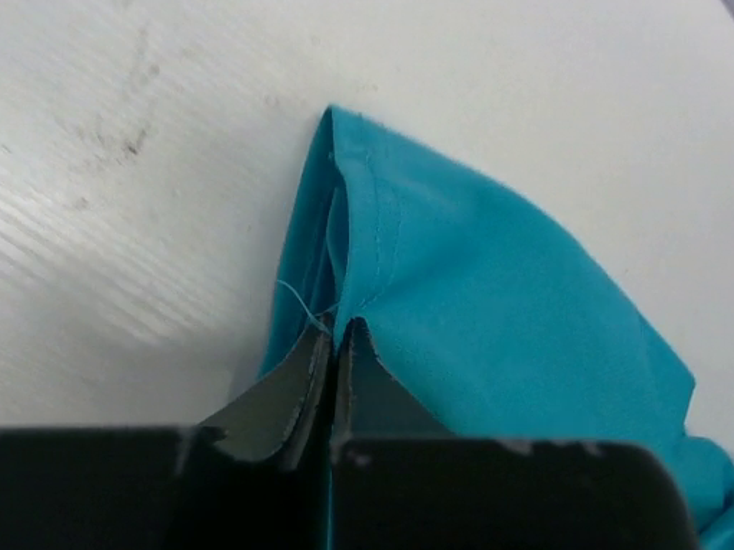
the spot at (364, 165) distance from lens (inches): 7.3
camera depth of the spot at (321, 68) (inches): 7.6
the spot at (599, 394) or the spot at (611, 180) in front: spot at (599, 394)
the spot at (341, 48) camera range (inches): 7.7
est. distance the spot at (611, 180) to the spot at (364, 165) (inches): 5.6
